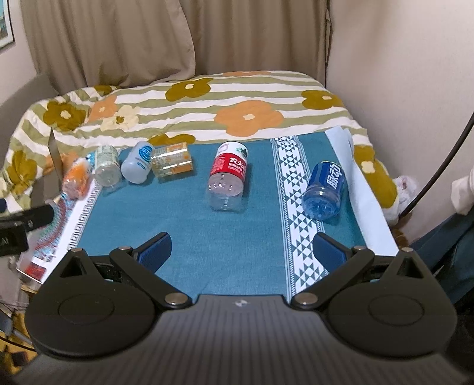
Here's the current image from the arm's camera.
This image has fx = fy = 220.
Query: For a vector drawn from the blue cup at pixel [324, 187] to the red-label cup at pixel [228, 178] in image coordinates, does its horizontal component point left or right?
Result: left
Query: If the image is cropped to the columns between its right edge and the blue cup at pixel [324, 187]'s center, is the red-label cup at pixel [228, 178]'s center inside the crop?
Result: no
